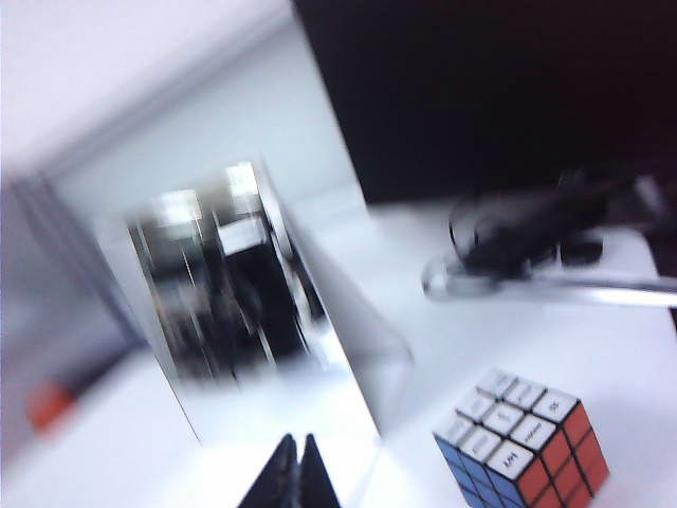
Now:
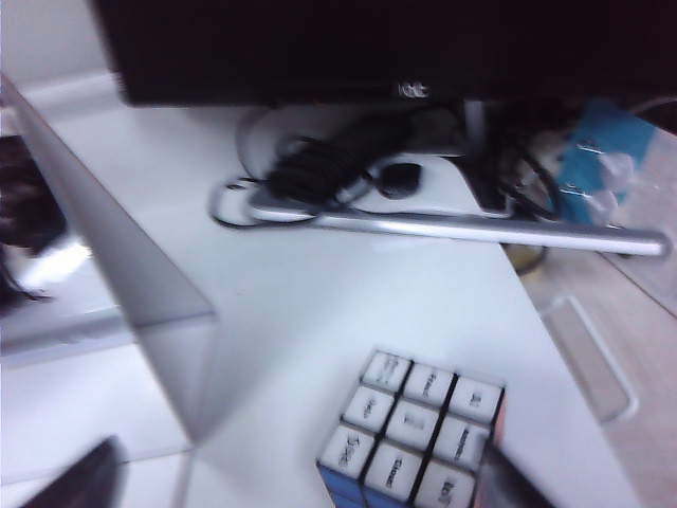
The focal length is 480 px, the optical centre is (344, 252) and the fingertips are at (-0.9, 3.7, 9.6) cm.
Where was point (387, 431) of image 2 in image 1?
[485, 421]
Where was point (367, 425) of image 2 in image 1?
[471, 416]
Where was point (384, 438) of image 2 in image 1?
[480, 425]
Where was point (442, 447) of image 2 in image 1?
[518, 433]
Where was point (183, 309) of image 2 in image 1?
[384, 347]
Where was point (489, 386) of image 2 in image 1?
[567, 398]
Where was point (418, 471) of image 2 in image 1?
[496, 445]
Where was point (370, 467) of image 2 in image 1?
[467, 441]
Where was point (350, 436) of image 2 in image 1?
[458, 421]
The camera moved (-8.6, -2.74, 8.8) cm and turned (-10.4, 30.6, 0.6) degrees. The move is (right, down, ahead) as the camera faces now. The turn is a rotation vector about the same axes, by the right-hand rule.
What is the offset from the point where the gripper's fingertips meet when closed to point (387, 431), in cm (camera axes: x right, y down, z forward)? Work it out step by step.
In image 1: (485, 421)
Lens distortion: small
Corrected for the turn = (485, 421) rotated by (10.4, -30.6, -0.6) degrees = (222, 325)
Shift in x = 222 − 387 = -165 px
Pixels from centre = 222 − 344 = -122 px
Depth = (focal length × move right − pixels from centre × move ahead) ÷ shift = (480 × (-8.6) − (-122) × 8.8) ÷ (-165) = (-4128 − (-1073.6)) ÷ (-165) = -3054.4 ÷ (-165) = 18.5 cm
Right of the camera = (x − centre x) × depth ÷ focal length = (387 − 344) × 18.5 ÷ 480 = 1.7 cm
Down from the camera = (y − centre y) × depth ÷ focal length = (431 − 252) × 18.5 ÷ 480 = 6.9 cm
Offset = (right, down, depth) − fingertips = (1.7, 6.9, 18.5) − (-0.9, 3.7, 9.6) = (2.6, 3.2, 8.9) cm
Is that point where the fingertips would close? no
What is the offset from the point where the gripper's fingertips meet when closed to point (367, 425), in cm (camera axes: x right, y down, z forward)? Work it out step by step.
In image 1: (471, 416)
Lens distortion: small
Corrected for the turn = (471, 416) rotated by (10.4, -30.6, -0.6) degrees = (209, 322)
Shift in x = 209 − 367 = -158 px
Pixels from centre = 209 − 344 = -135 px
Depth = (focal length × move right − pixels from centre × move ahead) ÷ shift = (480 × (-8.6) − (-135) × 8.8) ÷ (-158) = (-4128 − (-1188)) ÷ (-158) = -2940 ÷ (-158) = 18.6 cm
Right of the camera = (x − centre x) × depth ÷ focal length = (367 − 344) × 18.6 ÷ 480 = 0.9 cm
Down from the camera = (y − centre y) × depth ÷ focal length = (425 − 252) × 18.6 ÷ 480 = 6.7 cm
Offset = (right, down, depth) − fingertips = (0.9, 6.7, 18.6) − (-0.9, 3.7, 9.6) = (1.8, 3.0, 9.0) cm
Is that point where the fingertips would close? no
